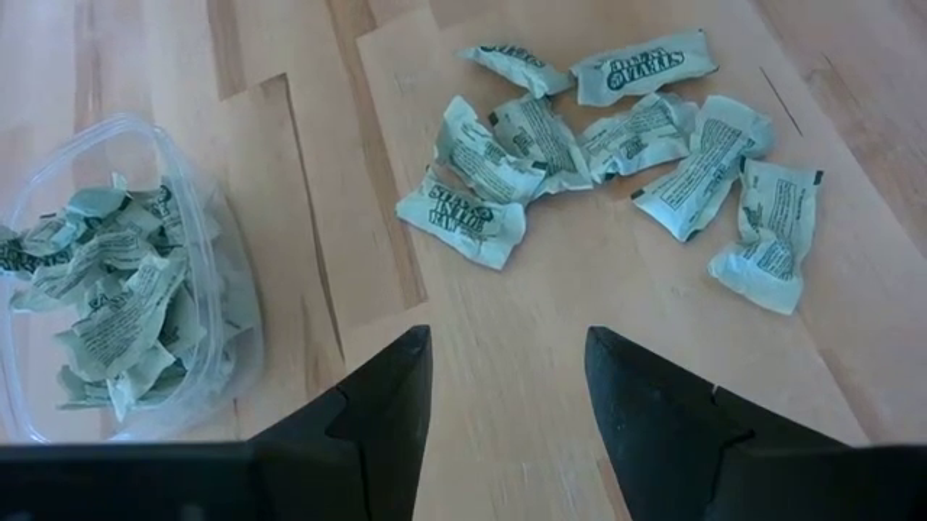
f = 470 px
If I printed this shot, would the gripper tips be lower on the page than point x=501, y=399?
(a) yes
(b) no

b

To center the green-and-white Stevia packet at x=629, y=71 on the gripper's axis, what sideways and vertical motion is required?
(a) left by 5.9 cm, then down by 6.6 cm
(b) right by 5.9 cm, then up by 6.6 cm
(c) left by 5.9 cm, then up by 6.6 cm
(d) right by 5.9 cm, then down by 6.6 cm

b

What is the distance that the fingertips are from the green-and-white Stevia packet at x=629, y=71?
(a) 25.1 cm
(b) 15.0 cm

b

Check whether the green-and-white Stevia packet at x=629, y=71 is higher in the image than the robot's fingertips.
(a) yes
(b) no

a

